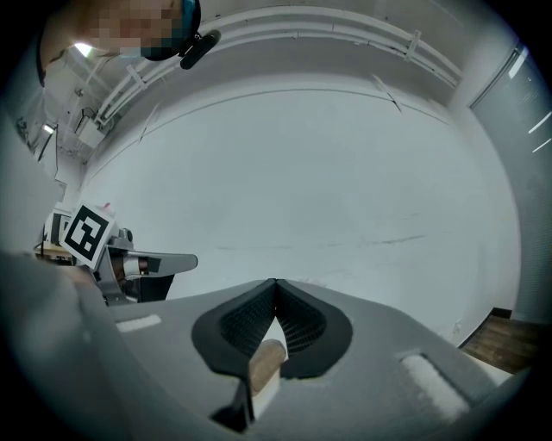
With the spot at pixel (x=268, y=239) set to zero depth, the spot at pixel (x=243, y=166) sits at 3.5 in.
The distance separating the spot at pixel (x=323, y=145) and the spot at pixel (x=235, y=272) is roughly 28.7 in.
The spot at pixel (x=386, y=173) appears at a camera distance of 20.6 in.
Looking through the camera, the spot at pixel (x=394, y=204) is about 19.2 in away.
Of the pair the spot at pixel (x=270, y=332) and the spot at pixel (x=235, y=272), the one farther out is the spot at pixel (x=235, y=272).
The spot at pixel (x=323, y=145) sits 23.3 in from the camera.
